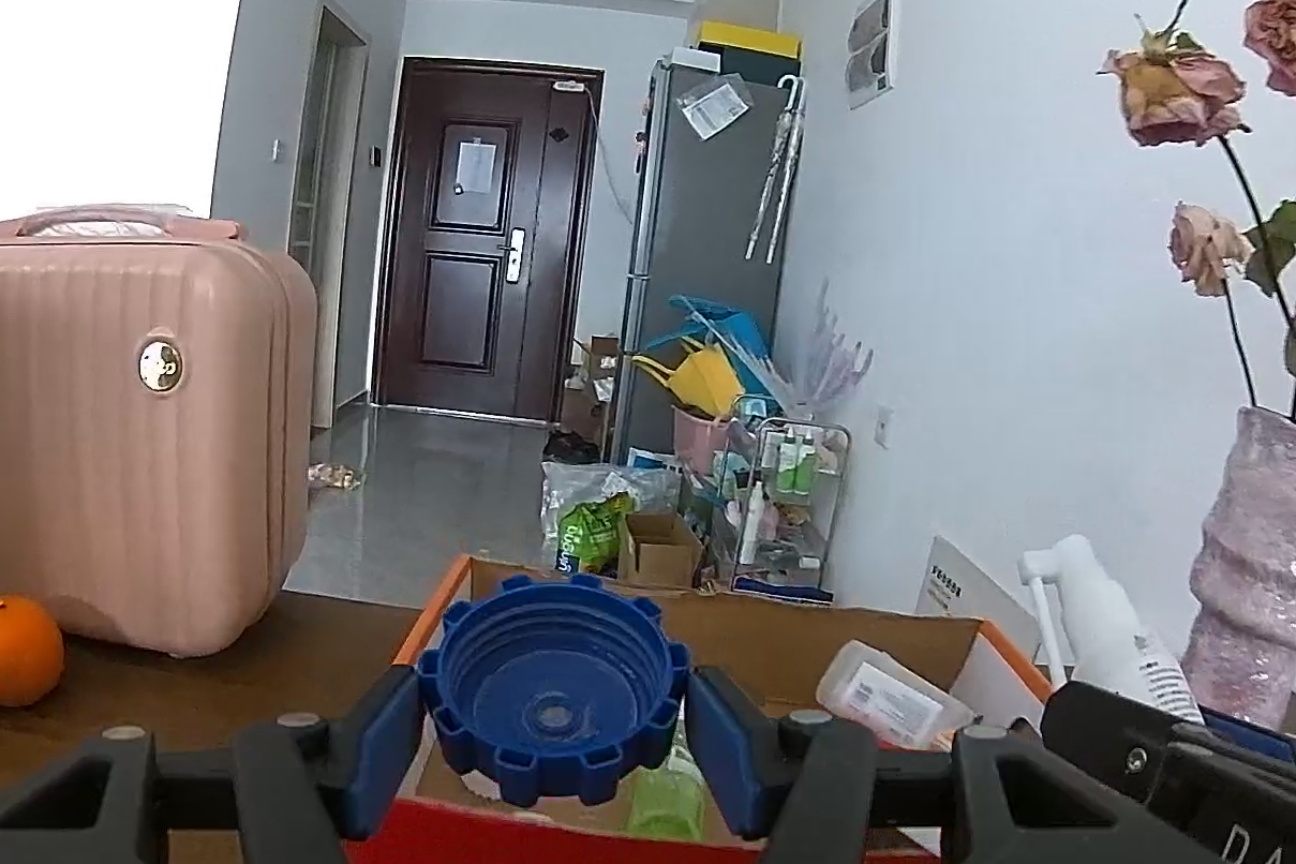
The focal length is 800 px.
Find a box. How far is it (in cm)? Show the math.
Location: (659, 553)
Opposite edges: (621, 546), (701, 554)
Size in the image = sqrt((701 - 621)^2 + (554 - 546)^2) = 80 px
Actual size: about 22.0 cm
Depth = focal length * actual size / size in the image = 800 * 22.0 / 80 = 220.0 cm
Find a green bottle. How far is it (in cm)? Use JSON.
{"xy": [666, 795], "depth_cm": 32.7}
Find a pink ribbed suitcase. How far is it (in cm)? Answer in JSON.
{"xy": [130, 385], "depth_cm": 36.1}
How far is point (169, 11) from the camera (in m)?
2.123
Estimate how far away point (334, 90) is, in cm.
353.2
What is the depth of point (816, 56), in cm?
240.8
